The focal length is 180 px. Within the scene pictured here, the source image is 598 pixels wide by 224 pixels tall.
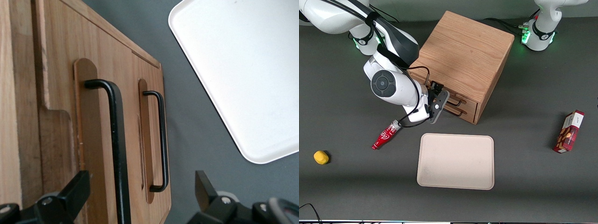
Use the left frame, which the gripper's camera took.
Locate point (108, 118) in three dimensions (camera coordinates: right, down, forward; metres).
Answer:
(-0.047, 0.007, 0.194)

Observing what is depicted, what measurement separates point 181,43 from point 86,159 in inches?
13.52

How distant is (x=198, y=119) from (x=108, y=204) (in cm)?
28.0

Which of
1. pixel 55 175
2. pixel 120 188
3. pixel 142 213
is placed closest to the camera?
pixel 55 175

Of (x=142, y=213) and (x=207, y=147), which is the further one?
(x=207, y=147)

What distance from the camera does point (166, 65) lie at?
42.7 centimetres

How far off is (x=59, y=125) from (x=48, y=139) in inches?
0.57

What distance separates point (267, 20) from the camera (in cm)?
34.9

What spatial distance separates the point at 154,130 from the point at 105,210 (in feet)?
0.585

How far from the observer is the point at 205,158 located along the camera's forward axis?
402 millimetres

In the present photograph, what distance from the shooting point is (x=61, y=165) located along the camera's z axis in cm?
14.0

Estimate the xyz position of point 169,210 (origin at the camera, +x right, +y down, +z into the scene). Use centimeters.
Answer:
(4.0, 22.8, 41.3)

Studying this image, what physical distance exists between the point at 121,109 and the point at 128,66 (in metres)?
0.114

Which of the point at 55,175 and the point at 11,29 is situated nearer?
the point at 11,29

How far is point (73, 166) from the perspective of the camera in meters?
0.150

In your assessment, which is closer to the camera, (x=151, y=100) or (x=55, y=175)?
(x=55, y=175)

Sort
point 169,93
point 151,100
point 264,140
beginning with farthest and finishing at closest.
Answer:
point 169,93 > point 264,140 > point 151,100

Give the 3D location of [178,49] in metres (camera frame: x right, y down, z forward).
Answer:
(0.061, -0.144, 0.414)

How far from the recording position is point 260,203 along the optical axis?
92mm

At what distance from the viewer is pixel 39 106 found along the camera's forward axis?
5.00 inches

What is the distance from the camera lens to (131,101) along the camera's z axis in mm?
262

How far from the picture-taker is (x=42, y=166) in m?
0.125

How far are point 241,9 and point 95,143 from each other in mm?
389
